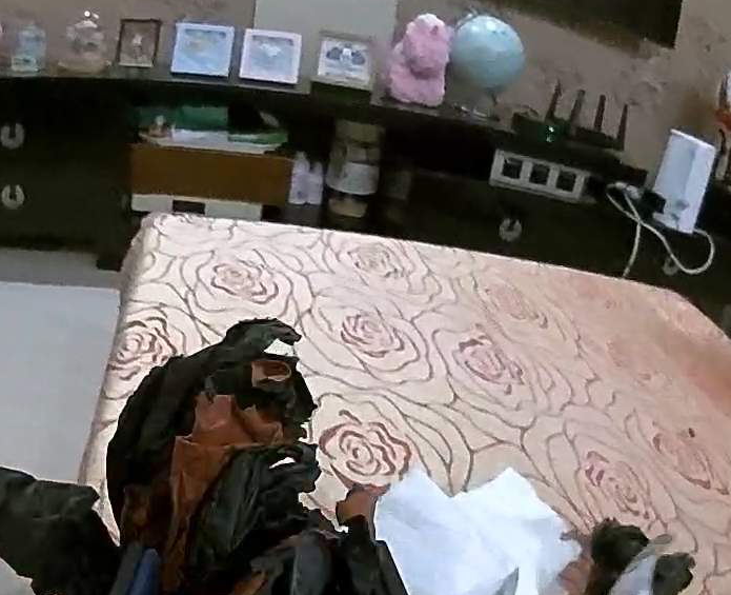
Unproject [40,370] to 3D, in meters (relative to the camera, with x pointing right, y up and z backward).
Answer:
(-0.562, -0.115, -1.026)

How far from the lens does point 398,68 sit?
4.610 feet

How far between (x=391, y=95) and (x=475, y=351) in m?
1.046

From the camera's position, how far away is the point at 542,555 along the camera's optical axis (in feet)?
0.878

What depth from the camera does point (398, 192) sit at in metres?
1.475

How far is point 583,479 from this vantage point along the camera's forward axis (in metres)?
0.387

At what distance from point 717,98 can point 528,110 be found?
66.0 centimetres

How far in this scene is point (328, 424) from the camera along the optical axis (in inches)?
14.90

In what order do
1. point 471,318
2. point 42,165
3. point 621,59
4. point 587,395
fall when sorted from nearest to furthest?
point 587,395 → point 471,318 → point 42,165 → point 621,59

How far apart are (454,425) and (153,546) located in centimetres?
31.7

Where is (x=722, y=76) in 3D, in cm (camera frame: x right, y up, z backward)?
(123.2, 78.7, -189.5)

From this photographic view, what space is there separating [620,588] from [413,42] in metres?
1.318

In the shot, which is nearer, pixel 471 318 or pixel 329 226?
pixel 471 318

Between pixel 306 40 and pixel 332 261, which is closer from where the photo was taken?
pixel 332 261

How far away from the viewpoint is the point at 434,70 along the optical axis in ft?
4.556

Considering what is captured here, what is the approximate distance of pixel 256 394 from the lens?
12.0 centimetres

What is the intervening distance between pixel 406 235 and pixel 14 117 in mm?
892

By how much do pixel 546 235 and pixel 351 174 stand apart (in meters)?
0.492

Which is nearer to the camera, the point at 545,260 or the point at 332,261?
the point at 332,261

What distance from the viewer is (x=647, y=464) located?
0.420 m

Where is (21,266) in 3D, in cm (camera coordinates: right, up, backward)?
(-78.0, 9.2, -134.9)

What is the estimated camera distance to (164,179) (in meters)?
1.392

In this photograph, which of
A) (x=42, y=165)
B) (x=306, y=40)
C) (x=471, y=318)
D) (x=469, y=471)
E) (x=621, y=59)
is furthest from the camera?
(x=621, y=59)
